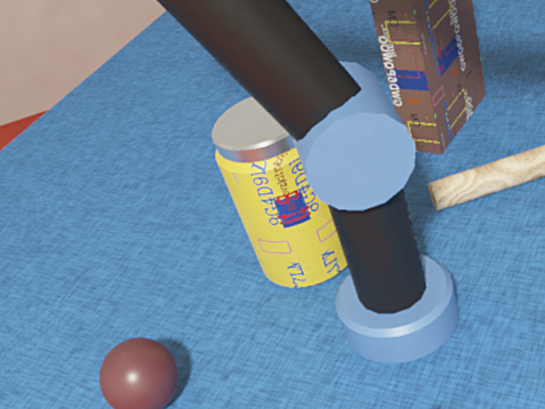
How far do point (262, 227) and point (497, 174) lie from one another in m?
0.203

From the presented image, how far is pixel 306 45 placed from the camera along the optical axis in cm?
41.7

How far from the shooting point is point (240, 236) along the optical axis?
0.707 m

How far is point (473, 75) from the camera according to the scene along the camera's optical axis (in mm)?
740

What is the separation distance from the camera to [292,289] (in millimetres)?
629

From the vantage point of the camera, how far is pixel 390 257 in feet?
1.628

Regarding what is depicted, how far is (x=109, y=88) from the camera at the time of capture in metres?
1.059

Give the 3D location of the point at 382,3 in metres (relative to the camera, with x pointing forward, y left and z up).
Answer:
(0.644, -0.092, 0.167)

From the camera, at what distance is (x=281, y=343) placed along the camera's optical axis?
58.5 centimetres

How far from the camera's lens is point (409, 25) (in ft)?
2.108

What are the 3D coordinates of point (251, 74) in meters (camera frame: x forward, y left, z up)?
(0.416, 0.011, 0.069)

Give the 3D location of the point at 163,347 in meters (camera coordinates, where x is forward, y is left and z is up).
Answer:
(0.560, 0.079, -0.103)

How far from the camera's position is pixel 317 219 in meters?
0.586
